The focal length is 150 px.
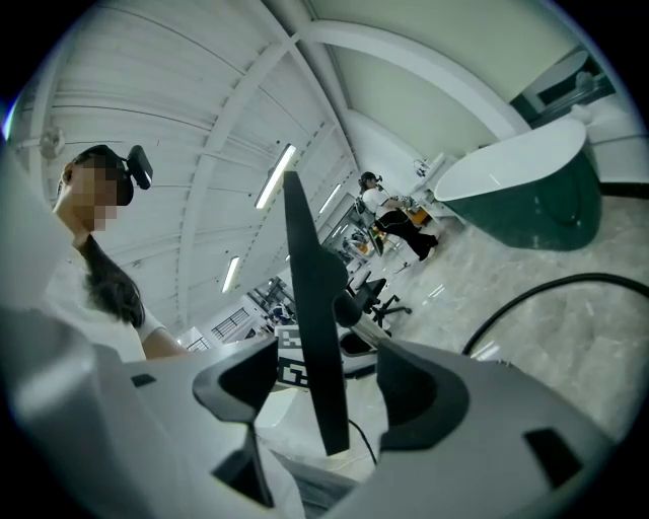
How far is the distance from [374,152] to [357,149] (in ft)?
2.63

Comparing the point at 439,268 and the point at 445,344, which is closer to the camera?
the point at 445,344

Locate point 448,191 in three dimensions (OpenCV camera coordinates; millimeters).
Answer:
(1078, -611, 1056)

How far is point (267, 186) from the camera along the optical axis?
2.24m

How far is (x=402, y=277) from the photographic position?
2.19 meters

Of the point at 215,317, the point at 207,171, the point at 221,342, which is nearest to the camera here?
the point at 207,171

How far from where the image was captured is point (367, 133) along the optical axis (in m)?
2.33

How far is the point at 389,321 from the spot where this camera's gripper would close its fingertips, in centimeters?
182.5

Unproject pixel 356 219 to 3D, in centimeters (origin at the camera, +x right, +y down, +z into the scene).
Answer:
(86.5, -115.6, 414.7)

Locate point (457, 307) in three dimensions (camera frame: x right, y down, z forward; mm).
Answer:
(1008, 358, 924)

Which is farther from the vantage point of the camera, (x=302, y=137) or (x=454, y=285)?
(x=302, y=137)

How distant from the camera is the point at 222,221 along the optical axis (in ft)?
7.82

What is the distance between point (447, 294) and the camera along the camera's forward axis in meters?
1.12

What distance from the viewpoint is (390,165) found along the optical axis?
289.0cm

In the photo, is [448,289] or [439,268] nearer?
[448,289]

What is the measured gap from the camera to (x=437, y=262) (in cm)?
160.1

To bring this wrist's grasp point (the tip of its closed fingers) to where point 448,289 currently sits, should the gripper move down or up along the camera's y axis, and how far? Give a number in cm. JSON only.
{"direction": "down", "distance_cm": 20.6}

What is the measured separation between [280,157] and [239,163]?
0.65 m

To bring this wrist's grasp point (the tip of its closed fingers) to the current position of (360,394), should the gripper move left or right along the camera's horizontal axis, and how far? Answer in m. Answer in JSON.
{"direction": "right", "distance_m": 0.312}

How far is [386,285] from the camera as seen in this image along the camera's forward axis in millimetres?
2483

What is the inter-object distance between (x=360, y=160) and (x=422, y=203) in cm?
292.2

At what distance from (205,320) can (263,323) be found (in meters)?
1.76

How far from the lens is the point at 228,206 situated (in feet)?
7.43

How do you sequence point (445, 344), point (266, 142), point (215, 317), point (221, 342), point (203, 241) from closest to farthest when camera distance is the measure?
point (445, 344)
point (266, 142)
point (203, 241)
point (221, 342)
point (215, 317)

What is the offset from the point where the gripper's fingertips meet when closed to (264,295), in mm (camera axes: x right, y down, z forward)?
(-1822, 986, 4215)

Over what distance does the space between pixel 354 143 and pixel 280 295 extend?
458.7 centimetres

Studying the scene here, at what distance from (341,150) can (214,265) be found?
4435 millimetres
